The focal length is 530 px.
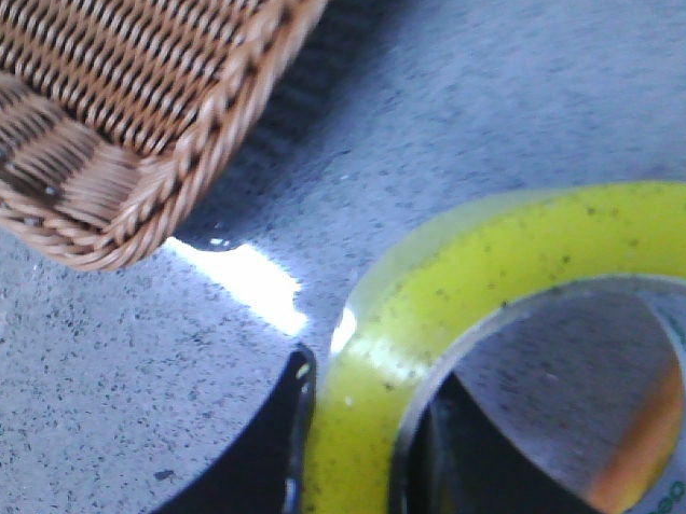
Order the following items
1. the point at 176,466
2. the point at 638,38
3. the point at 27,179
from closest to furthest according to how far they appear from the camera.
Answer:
1. the point at 27,179
2. the point at 638,38
3. the point at 176,466

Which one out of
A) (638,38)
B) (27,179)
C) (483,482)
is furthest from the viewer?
(638,38)

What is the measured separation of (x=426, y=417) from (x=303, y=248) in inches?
6.43

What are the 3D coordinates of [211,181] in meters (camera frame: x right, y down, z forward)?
(-0.045, -0.026, 0.181)

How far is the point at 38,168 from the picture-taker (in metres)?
0.205

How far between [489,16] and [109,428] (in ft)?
0.849

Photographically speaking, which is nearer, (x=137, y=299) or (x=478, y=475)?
(x=478, y=475)

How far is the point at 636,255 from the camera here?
0.268 feet

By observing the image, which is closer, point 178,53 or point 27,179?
point 27,179

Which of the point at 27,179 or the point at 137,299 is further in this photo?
the point at 137,299

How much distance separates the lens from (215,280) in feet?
0.815

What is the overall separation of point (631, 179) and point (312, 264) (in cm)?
14.6

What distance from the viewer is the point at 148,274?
251 millimetres

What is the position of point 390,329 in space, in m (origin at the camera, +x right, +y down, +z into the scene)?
(0.008, 0.011, 0.083)

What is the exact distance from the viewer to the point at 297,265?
244 millimetres

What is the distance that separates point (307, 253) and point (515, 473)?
0.180 meters

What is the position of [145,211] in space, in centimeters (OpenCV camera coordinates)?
(-6.7, -1.5, 18.1)

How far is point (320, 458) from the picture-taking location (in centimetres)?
8.4

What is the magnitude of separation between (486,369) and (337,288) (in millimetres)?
76

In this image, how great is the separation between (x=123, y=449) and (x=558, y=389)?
0.202 m

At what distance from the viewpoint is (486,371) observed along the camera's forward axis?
0.237 metres

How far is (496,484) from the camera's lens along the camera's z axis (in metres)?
0.068

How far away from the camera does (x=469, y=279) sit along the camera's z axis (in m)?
0.082
